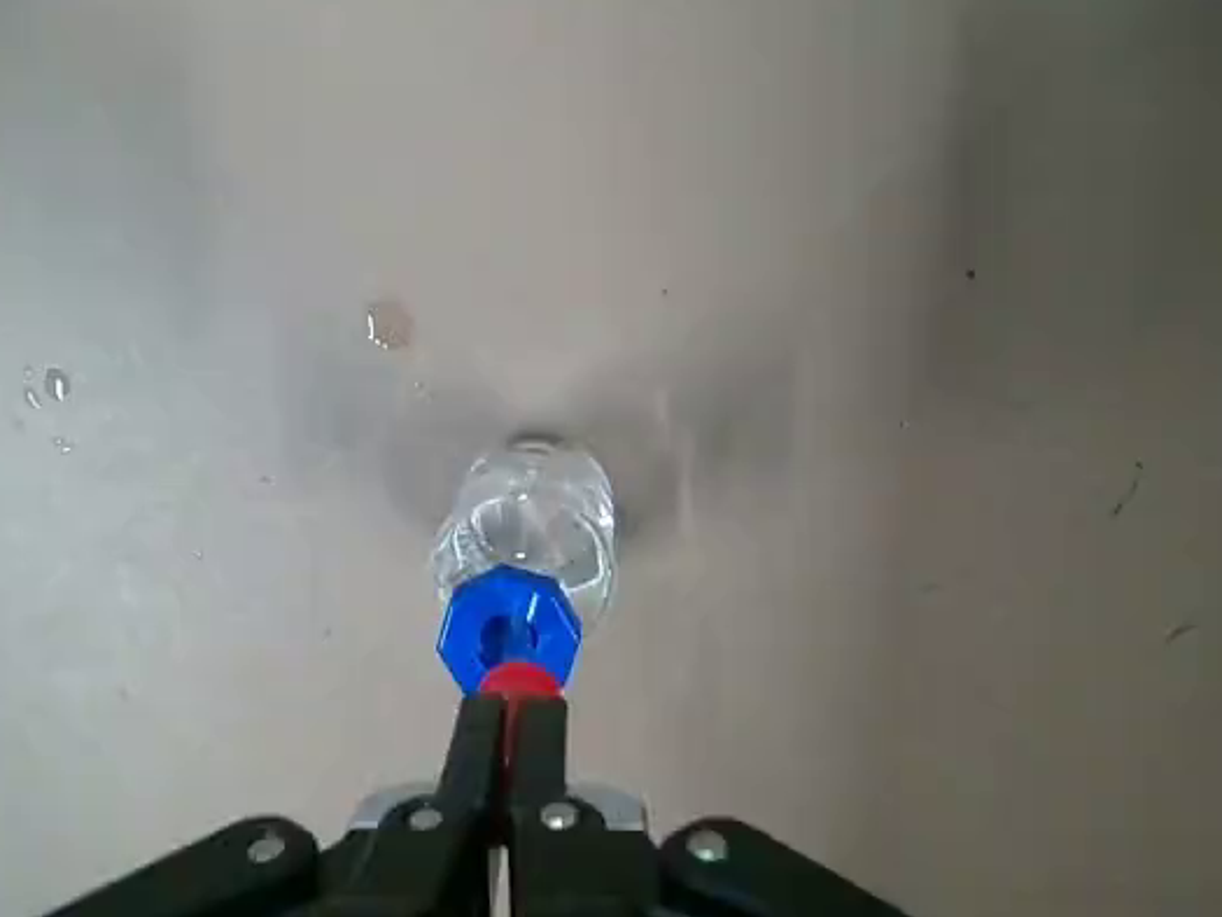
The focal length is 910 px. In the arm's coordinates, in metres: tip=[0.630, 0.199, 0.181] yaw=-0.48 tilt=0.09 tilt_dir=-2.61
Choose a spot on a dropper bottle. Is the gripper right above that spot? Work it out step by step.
Dropper bottle: pixel (530, 523)
Going straight down, the gripper lands at: (548, 587)
Gap right in the image ≈ -0.008 m
Gap up in the image ≈ 0.005 m
Image right, in the arm's axes = (cos(yaw), sin(yaw)) = (cos(-0.48), sin(-0.48)) = (0.887, -0.462)
Image up, in the arm's axes = (-sin(yaw), cos(yaw)) = (0.462, 0.887)
Move = gap right · image right + gap up · image up = -0.008 · (0.887, -0.462) + 0.005 · (0.462, 0.887) = (-0.005, 0.008) m
Goal = tip + move = (0.630, 0.199) + (-0.005, 0.008) = (0.625, 0.207) m
Distance to move = √((-0.005)² + 0.008²) = 0.009 m
Lined up (within 0.02 m)? 0.009 < 0.02, so yes
